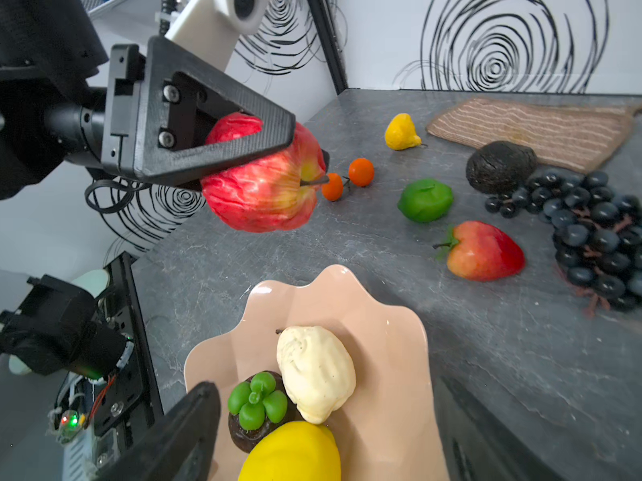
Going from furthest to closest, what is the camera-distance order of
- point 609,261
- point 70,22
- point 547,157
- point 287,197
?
point 547,157, point 609,261, point 70,22, point 287,197

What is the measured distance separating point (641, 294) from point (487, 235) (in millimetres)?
113

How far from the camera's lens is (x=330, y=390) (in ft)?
0.71

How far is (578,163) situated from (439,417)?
37.4 cm

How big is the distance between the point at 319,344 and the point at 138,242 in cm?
61.5

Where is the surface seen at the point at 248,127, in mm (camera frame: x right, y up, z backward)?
(-37, 54, -138)

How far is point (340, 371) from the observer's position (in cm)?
22.7

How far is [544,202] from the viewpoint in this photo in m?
0.28

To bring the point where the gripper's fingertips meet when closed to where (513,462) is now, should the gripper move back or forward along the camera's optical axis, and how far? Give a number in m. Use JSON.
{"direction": "back", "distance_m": 0.036}

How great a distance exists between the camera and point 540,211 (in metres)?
0.29

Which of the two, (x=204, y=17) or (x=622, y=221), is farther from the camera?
(x=622, y=221)

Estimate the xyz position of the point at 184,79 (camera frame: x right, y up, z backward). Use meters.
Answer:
(-0.069, 0.077, -0.138)

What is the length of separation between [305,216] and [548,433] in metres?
0.23

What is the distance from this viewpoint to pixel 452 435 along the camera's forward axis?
0.268 feet

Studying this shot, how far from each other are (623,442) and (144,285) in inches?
25.73

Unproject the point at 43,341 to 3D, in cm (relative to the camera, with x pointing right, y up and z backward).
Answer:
(-31.6, -10.8, -31.2)

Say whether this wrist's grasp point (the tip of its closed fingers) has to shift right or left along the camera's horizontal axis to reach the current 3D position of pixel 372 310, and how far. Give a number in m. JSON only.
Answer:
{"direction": "right", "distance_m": 0.049}

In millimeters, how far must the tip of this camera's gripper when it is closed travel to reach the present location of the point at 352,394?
182

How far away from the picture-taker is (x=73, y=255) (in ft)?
1.95

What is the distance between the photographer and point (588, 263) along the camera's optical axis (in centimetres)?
23.3

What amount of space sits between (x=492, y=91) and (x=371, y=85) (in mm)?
332

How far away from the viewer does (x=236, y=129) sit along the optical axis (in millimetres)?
140

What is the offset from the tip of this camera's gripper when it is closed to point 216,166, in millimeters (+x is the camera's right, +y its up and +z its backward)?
(-54, 85, -42)

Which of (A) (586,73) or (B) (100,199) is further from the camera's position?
(B) (100,199)

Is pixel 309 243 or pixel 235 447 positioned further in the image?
pixel 309 243

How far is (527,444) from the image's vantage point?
19.7cm

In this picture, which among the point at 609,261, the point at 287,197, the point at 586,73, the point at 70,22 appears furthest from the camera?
the point at 586,73
